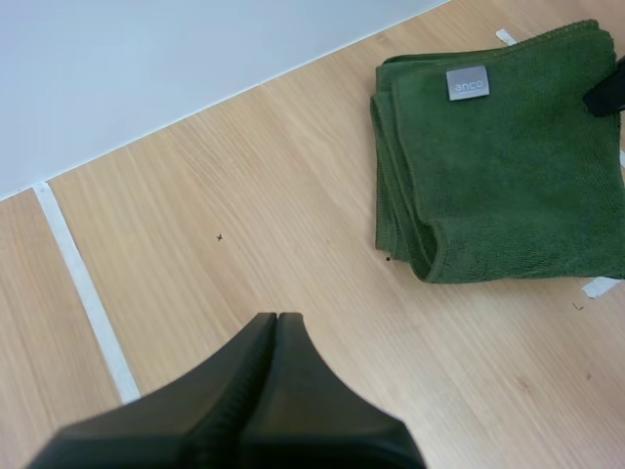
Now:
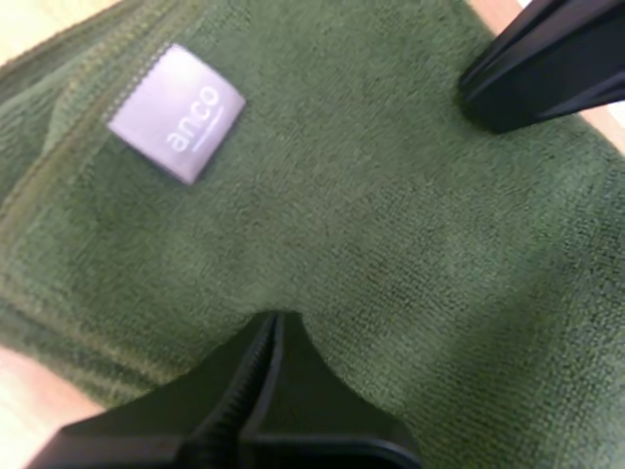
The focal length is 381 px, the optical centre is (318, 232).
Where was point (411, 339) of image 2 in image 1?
[513, 276]
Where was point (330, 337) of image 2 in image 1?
[476, 267]
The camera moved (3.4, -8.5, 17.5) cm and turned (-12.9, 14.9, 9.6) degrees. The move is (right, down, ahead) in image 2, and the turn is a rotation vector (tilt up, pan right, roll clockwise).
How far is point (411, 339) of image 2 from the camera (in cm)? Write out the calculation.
In image 1: (513, 276)
Lens distortion: small
With the camera's turn undone = (513, 276) rotated by (12.9, -14.9, -9.6) degrees = (399, 167)
Disparity in y = 167 - 339 = -172 px
Pixels from centre = 167 - 232 = -65 px
Depth = (focal length * move down - pixels from centre * move ahead) / disparity = (381 * (-8.5) - (-65) * 17.5) / (-172) = (-3238.5 - (-1137.5)) / (-172) = -2101 / (-172) = 12.2 cm
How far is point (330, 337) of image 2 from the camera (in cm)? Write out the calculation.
In image 1: (476, 267)
Lens distortion: small
With the camera's turn undone = (476, 267) rotated by (12.9, -14.9, -9.6) degrees = (366, 164)
Disparity in y = 164 - 337 = -173 px
Pixels from centre = 164 - 232 = -68 px
Depth = (focal length * move down - pixels from centre * move ahead) / disparity = (381 * (-8.5) - (-68) * 17.5) / (-173) = (-3238.5 - (-1190)) / (-173) = -2048.5 / (-173) = 11.8 cm
